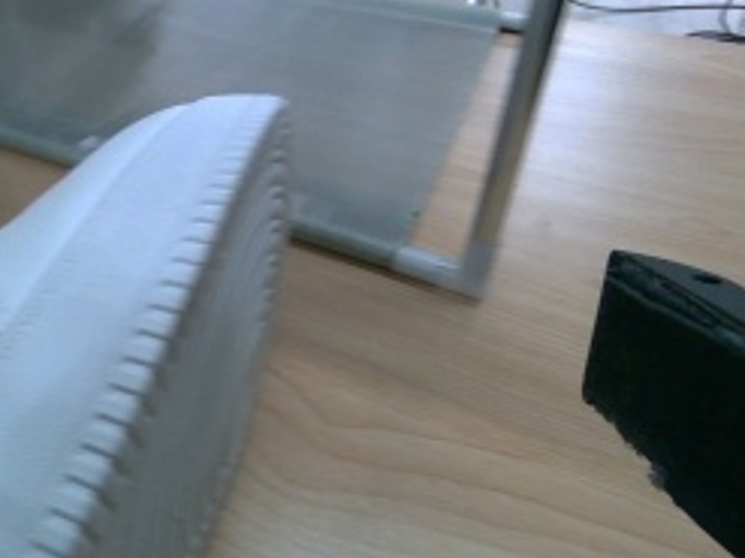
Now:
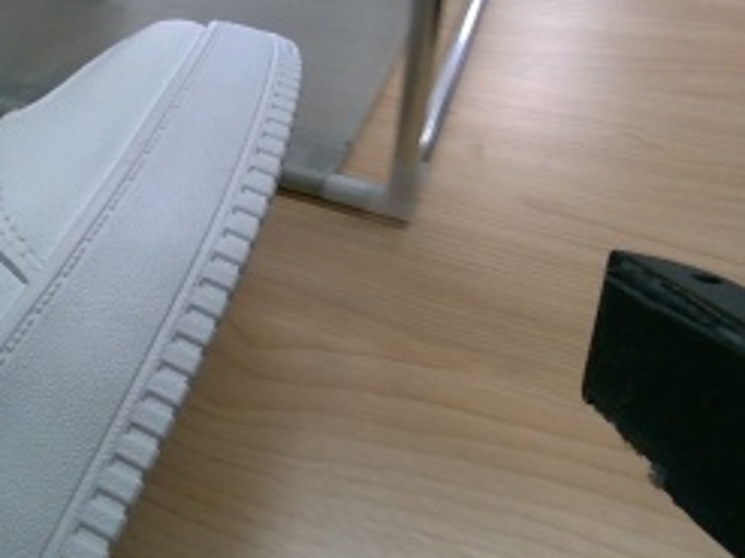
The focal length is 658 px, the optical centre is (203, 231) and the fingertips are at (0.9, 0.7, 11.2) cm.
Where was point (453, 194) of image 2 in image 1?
[524, 272]
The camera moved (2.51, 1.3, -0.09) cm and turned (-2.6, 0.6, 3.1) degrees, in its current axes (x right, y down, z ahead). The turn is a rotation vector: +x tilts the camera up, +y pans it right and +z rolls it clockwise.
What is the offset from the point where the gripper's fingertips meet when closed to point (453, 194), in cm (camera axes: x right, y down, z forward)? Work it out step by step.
Same point in image 1: (524, 272)
Lens distortion: small
With the camera's turn undone = (524, 272) rotated by (2.6, -0.6, -3.1) degrees = (516, 225)
Parallax in x = 516 - 453 = 63 px
Pixels from centre = 516 - 203 = 313 px
Depth = (focal length * move right - pixels from centre * move ahead) / parallax = (658 * 2.51 - 313 * (-0.09)) / 63 = (1651.58 - (-28.17)) / 63 = 1679.75 / 63 = 26.7 cm
Right of the camera = (x - centre x) * depth / focal length = (453 - 203) * 26.7 / 658 = 10.1 cm
Down from the camera = (y - centre y) * depth / focal length = (194 - 231) * 26.7 / 658 = -1.5 cm
From the fingertips = (right, down, depth) - fingertips = (10.1, -1.5, 26.7) - (0.9, 0.7, 11.2) = (9.2, -2.2, 15.5) cm
Is that point where the fingertips would close? no
